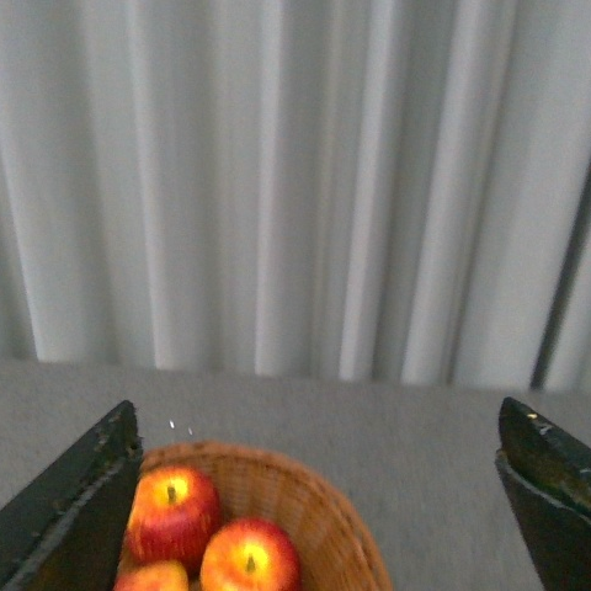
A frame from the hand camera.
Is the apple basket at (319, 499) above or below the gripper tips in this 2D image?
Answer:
Below.
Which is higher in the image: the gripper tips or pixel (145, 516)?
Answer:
The gripper tips.
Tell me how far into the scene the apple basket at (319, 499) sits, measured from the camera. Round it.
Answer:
36 cm.
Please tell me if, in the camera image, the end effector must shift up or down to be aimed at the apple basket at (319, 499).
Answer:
Down.
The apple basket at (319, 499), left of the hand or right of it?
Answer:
Right.
